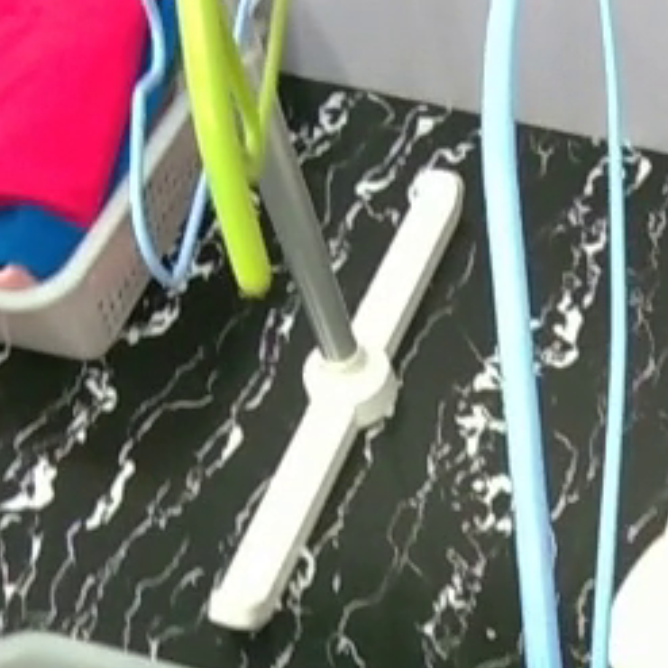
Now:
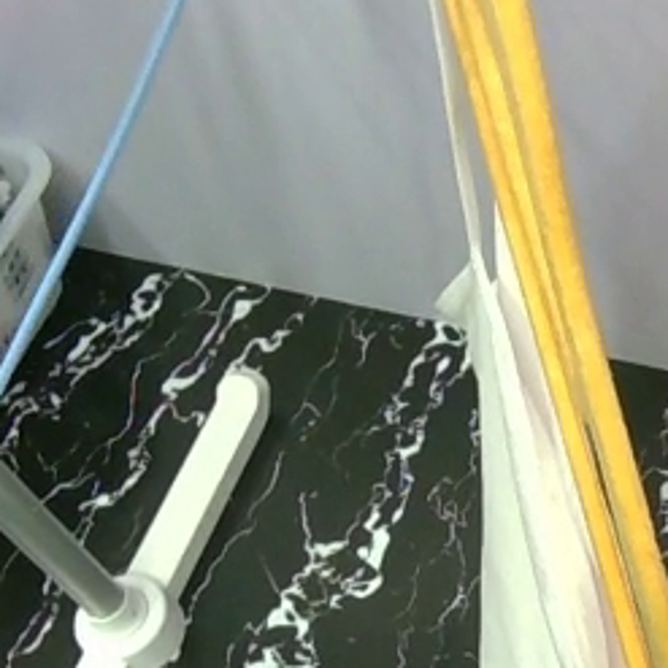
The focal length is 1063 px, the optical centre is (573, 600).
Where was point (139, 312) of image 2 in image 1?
[327, 125]
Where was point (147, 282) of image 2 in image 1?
[332, 100]
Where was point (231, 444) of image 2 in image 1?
[435, 230]
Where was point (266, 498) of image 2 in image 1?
[463, 284]
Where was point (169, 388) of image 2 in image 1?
[362, 189]
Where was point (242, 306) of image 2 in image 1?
[424, 123]
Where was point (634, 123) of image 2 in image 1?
out of view
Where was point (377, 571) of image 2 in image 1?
[573, 345]
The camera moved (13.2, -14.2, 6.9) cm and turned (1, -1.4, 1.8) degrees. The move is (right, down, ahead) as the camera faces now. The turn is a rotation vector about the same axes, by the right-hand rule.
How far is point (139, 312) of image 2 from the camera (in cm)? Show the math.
Match in image 1: (327, 125)
Lens distortion: small
Corrected for the turn = (327, 125) rotated by (-1, 1.4, -1.8) degrees = (342, 157)
Shift in x = 342 − 139 = 203 px
Pixels from centre = 342 − 573 = -231 px
Depth = (focal length × move right − pixels from centre × move ahead) / shift = (1063 × 13.2 − (-231) × 6.9) / 203 = (14031.6 − (-1593.9)) / 203 = 15625.5 / 203 = 77.0 cm
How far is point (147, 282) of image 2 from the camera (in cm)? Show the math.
Match in image 1: (332, 100)
Lens distortion: small
Corrected for the turn = (332, 100) rotated by (-1, 1.4, -1.8) degrees = (346, 132)
Shift in x = 346 − 147 = 199 px
Pixels from centre = 346 − 573 = -227 px
Depth = (focal length × move right − pixels from centre × move ahead) / shift = (1063 × 13.2 − (-227) × 6.9) / 199 = (14031.6 − (-1566.3)) / 199 = 15597.9 / 199 = 78.4 cm
